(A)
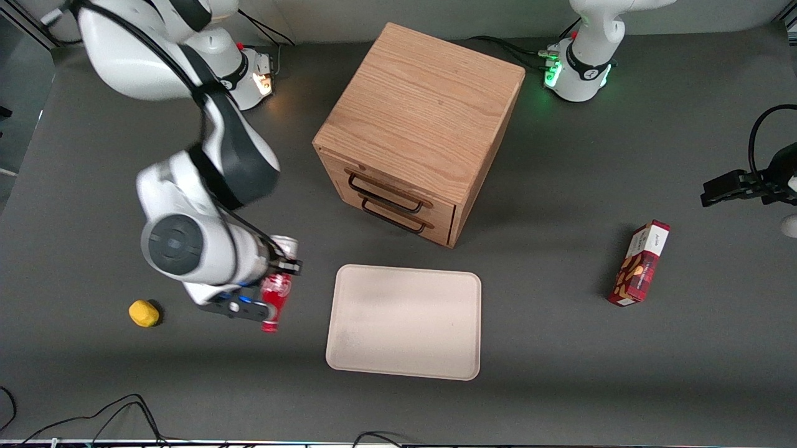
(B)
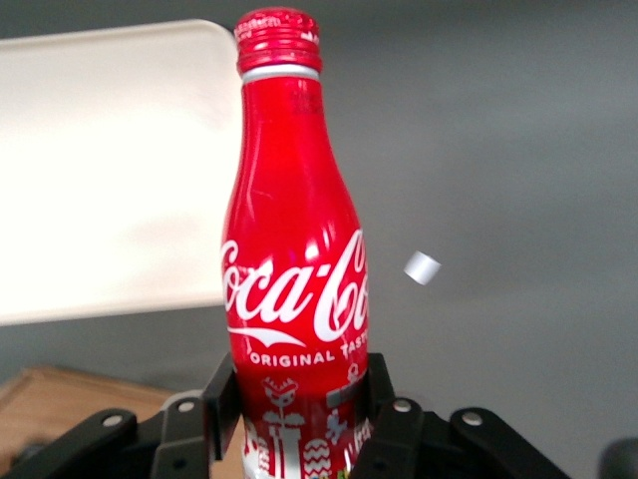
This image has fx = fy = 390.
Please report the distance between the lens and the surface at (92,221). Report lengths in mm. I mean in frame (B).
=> That's 388 mm.
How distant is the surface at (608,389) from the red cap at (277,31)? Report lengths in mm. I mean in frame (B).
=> 554 mm or so.
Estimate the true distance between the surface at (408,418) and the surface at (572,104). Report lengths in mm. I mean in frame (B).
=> roughly 384 mm
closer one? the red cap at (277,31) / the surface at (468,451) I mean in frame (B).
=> The surface at (468,451) is closer.
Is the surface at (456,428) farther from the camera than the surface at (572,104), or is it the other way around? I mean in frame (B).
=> The surface at (572,104) is more distant.
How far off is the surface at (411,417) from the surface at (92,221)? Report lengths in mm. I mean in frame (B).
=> That's roughly 393 mm.
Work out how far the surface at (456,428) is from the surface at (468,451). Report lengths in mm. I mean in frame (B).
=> ~7 mm
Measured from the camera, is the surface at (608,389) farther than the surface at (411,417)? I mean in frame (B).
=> Yes.
